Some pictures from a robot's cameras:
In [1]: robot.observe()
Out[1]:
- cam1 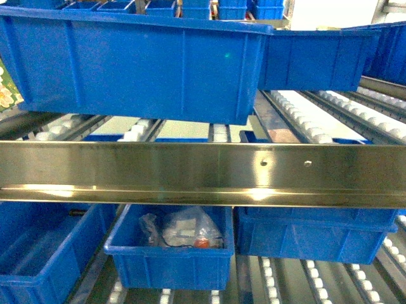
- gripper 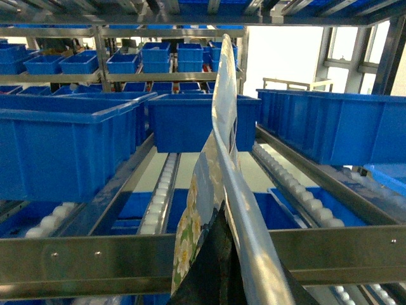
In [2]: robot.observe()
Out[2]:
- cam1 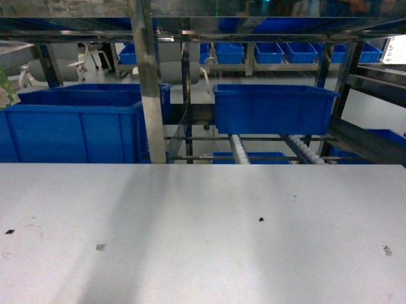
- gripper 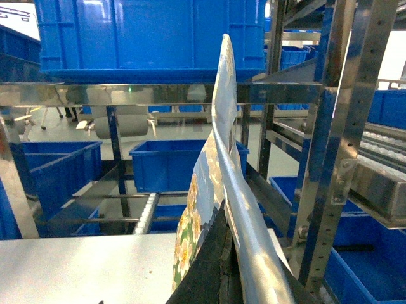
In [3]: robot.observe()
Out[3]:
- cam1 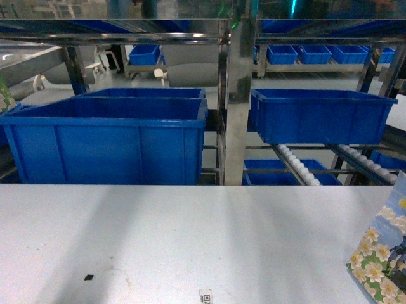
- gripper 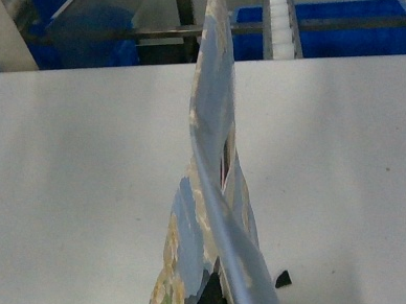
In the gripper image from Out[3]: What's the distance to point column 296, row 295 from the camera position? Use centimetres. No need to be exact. About 21 centimeters
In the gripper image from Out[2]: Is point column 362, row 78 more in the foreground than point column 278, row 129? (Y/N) Y
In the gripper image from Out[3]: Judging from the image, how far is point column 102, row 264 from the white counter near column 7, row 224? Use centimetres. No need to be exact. About 7 centimeters
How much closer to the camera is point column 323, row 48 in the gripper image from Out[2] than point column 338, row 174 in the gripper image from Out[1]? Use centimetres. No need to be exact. 9 centimeters
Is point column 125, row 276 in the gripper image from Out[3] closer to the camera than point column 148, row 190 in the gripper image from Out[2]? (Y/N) Y
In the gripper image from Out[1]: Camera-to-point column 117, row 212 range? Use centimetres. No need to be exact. About 46 centimeters
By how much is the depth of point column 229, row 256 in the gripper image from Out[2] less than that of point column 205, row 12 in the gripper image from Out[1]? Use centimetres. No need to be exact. 90 centimeters
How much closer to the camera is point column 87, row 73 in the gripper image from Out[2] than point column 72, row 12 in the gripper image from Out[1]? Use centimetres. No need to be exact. 53 centimeters
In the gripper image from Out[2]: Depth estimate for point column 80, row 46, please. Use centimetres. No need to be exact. About 44 centimeters
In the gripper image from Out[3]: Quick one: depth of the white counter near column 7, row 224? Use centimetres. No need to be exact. About 26 centimeters
